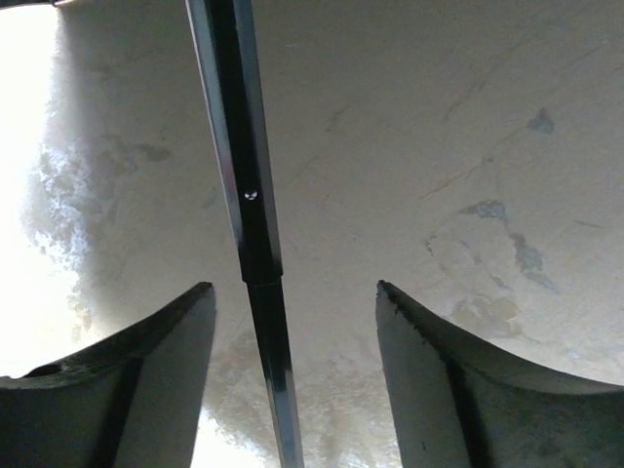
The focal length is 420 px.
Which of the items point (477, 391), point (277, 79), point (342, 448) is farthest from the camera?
point (277, 79)

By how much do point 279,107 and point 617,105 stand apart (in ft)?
0.746

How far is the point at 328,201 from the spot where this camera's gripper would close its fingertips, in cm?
15.6

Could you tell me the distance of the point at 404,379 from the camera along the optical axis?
86 mm

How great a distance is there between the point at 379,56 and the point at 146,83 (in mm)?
188

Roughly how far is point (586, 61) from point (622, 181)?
0.286ft

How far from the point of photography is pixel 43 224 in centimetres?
32.8

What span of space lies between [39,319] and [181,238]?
12.6cm

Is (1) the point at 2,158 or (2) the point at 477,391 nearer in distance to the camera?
(2) the point at 477,391

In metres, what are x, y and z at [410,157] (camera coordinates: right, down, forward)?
(0.068, -0.052, 0.293)

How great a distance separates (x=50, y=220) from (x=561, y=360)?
37.2cm

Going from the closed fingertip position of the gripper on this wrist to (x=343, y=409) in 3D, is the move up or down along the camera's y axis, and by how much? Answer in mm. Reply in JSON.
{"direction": "down", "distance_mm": 80}

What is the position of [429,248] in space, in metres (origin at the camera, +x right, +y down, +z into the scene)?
(0.076, 0.009, 0.276)

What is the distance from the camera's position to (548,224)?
0.881ft

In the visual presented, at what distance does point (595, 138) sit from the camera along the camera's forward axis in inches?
10.90

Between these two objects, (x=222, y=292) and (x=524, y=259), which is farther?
(x=222, y=292)

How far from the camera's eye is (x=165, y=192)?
0.317 meters

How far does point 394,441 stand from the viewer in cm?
9.5

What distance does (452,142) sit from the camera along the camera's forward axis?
291 millimetres

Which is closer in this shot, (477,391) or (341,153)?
(477,391)

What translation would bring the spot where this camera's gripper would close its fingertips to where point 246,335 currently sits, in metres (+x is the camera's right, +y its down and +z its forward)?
(-0.038, 0.040, 0.133)

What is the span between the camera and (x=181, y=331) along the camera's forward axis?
4.00 inches

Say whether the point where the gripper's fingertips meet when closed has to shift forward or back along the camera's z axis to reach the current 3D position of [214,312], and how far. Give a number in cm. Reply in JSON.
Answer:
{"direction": "back", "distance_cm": 3.3}

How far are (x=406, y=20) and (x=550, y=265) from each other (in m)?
0.202

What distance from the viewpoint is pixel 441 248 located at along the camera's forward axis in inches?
10.82

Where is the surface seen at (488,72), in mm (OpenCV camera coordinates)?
(123, -113, 299)

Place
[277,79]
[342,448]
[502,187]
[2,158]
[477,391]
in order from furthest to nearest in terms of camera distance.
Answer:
1. [2,158]
2. [277,79]
3. [502,187]
4. [342,448]
5. [477,391]
